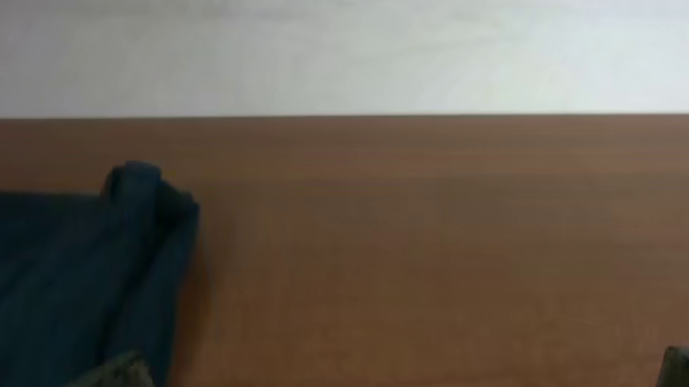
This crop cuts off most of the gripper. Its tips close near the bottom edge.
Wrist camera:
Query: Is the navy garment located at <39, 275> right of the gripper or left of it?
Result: left
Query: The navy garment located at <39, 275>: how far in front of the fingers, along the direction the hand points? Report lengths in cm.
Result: 16.2 cm
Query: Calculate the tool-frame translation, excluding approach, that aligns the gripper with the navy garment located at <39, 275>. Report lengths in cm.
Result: left by 20.2 cm and down by 9.2 cm
